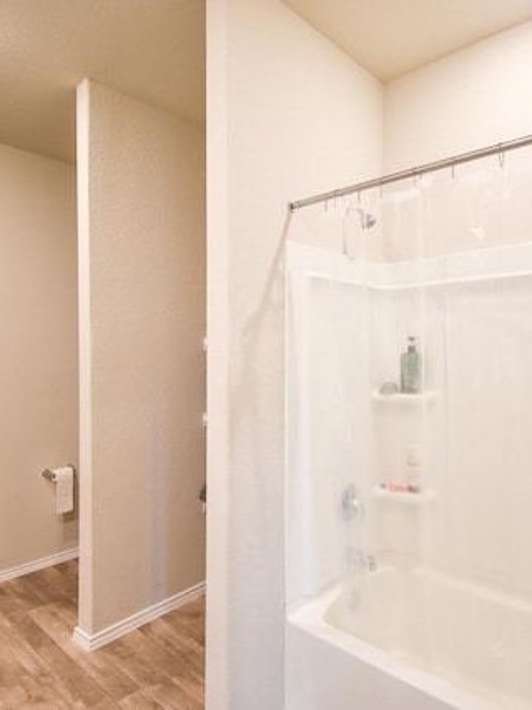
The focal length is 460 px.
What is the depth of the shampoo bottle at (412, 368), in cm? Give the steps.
Edge pixels: (411, 335), (411, 393)
Physical size ≈ 19.9 cm
Apparent size = 393 - 335 = 58 px
Distance from the camera = focal length × physical size / apparent size = 460 × 19.9 / 58 = 157.8 cm
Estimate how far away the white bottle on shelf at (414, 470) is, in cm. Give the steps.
Edge pixels: (412, 447), (414, 492)
Physical size ≈ 16.4 cm
Apparent size = √((414 - 412)² + (492 - 447)²) = 45 px
Distance from the camera = focal length × physical size / apparent size = 460 × 16.4 / 45 = 167.6 cm
